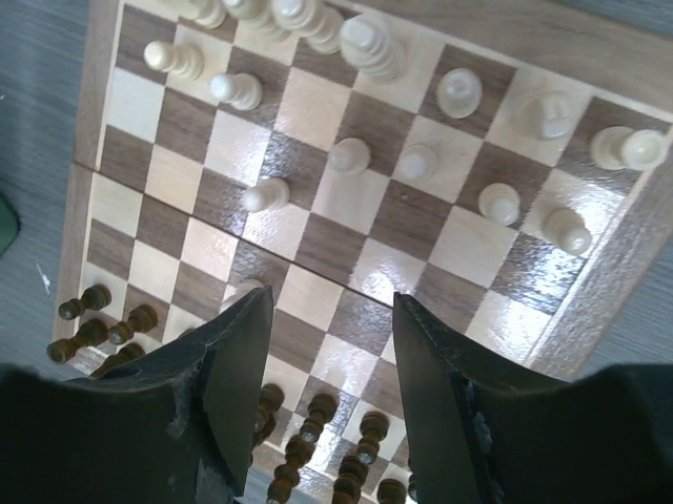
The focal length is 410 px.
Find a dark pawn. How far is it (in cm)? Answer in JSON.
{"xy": [97, 296], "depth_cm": 24.5}
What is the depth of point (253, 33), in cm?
18.6
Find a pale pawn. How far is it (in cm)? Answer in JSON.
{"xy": [239, 89], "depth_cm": 17.5}
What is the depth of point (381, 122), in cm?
18.2
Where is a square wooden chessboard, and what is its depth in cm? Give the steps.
Location: (171, 242)
Opposite edges: (92, 173), (581, 331)
Size in pixels = sqrt((581 - 92)^2 + (331 - 173)^2) = 514 px
True size ≈ 26.3 cm
Depth = focal length * true size / size in pixels = 410 * 26.3 / 514 = 21.0 cm
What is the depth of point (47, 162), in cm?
26.8
